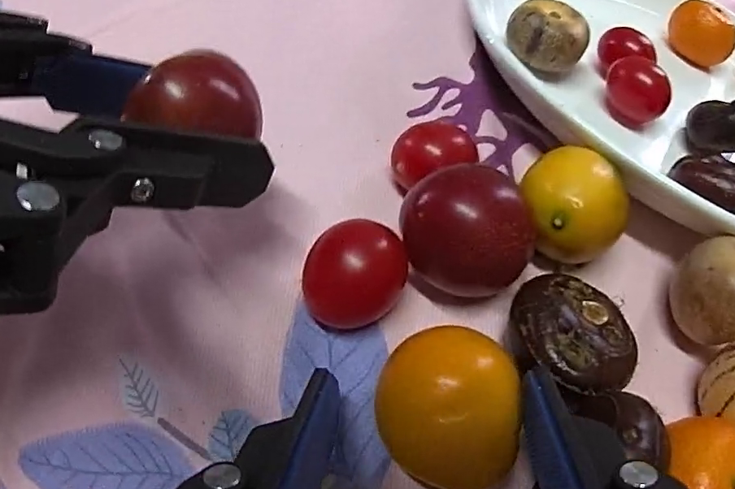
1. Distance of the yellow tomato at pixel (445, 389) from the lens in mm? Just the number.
110
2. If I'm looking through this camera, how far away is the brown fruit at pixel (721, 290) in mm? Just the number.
143
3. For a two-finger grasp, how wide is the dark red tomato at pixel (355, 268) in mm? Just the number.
29
